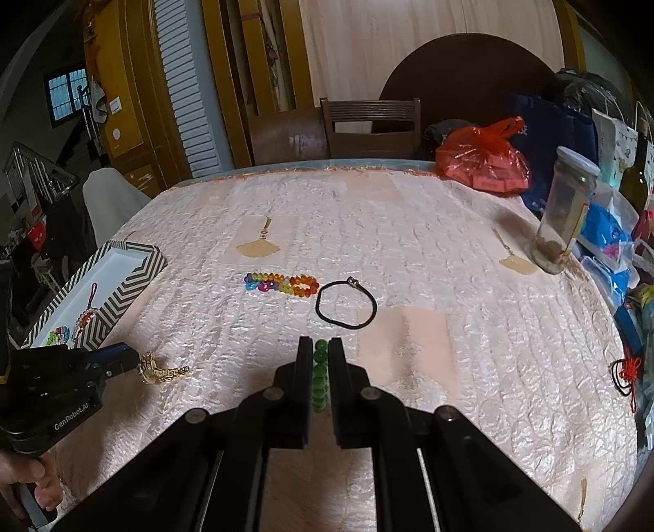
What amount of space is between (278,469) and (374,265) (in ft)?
0.799

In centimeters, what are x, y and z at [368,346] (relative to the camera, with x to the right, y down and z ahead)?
(4.8, 6.1, 22.1)

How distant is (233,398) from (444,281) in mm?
258

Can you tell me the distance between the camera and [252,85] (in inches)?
33.20

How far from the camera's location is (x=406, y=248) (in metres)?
0.318

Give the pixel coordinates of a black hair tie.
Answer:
[346,304]

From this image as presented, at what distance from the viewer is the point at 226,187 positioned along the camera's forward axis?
579 mm

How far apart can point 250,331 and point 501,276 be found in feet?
1.030

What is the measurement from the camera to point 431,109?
789 millimetres

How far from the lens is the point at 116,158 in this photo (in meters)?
0.967

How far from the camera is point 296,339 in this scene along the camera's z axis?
238 mm

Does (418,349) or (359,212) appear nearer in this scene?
(418,349)

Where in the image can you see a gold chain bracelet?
(157, 370)

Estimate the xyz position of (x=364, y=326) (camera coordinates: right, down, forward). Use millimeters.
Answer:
(47, 46, 239)

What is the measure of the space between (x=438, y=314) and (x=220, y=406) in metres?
0.230

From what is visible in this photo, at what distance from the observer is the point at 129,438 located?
0.160 metres

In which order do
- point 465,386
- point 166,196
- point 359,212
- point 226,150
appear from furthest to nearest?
point 226,150
point 166,196
point 359,212
point 465,386

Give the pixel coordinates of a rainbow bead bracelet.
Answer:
(282,283)

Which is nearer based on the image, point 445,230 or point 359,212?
point 445,230

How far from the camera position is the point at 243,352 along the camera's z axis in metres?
0.232
